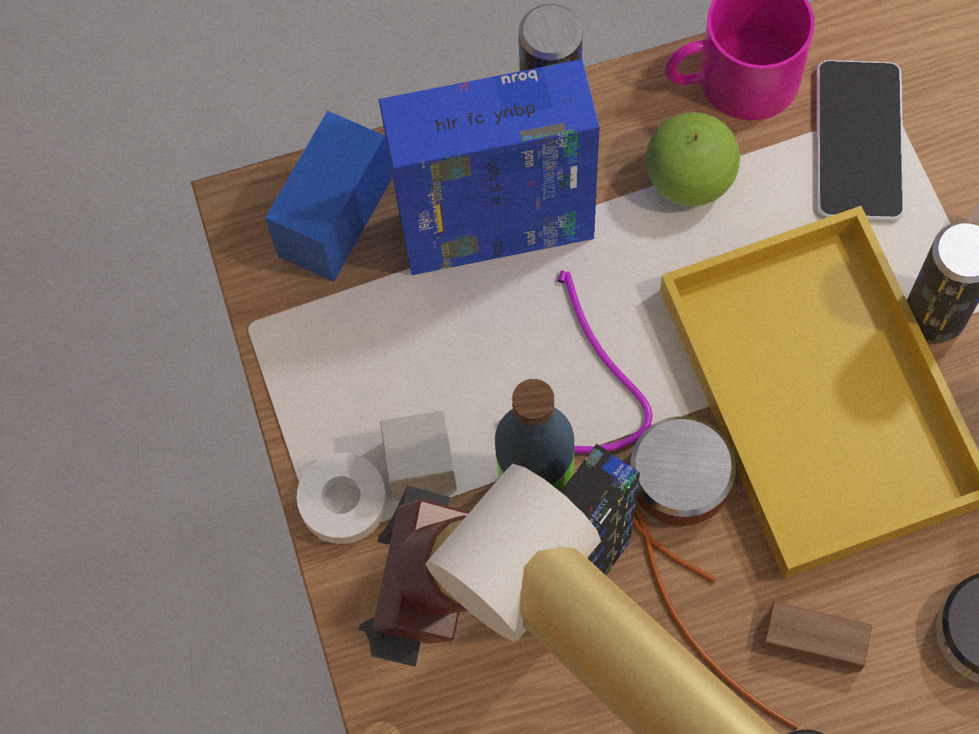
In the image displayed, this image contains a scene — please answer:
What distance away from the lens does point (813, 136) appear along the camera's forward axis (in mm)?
1656

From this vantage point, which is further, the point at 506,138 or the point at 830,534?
the point at 830,534

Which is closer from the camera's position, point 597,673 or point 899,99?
point 597,673

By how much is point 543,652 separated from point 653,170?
0.41m

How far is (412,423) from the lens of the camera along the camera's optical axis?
1.52m

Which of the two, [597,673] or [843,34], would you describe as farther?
[843,34]

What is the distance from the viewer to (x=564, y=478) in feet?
4.74

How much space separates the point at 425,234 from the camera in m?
1.55

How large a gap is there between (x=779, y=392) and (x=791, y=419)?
25mm

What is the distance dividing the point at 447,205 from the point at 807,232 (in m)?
0.31

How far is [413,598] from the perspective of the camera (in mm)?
1241

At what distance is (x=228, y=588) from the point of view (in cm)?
241.6

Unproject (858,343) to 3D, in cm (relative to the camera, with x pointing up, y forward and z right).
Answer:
(1.9, 158.4, 30.9)

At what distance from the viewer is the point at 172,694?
7.776 ft

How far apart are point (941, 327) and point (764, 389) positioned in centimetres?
15.2

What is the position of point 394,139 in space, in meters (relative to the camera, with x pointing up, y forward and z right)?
(0.173, 1.437, -0.072)

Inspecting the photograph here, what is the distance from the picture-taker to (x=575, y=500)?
1.35 metres
